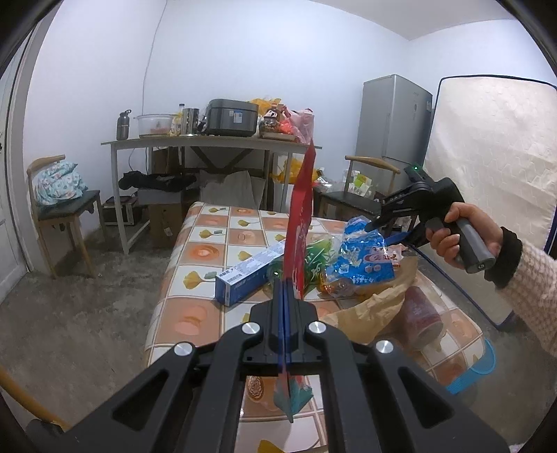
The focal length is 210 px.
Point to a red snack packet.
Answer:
[300, 222]

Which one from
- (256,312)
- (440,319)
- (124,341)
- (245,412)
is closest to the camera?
(256,312)

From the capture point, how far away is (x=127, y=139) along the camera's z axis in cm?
83.3

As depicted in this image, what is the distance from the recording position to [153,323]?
0.823 feet

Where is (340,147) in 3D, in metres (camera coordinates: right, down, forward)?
(0.704, -0.984, 2.225)

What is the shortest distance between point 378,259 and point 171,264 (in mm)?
383

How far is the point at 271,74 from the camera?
175.8 centimetres

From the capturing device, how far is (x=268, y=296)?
0.350 m

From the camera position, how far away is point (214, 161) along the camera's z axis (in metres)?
1.820

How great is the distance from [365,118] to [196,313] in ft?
7.926

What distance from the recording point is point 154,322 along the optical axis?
0.827ft

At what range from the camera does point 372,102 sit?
1782 mm

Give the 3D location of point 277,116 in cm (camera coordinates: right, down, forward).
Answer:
(-0.5, -67.3, 109.7)

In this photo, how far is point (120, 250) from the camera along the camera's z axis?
1.152m

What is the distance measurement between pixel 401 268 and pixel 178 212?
1227 millimetres

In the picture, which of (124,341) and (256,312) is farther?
(124,341)

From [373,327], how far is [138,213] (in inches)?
71.71

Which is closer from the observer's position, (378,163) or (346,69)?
(378,163)
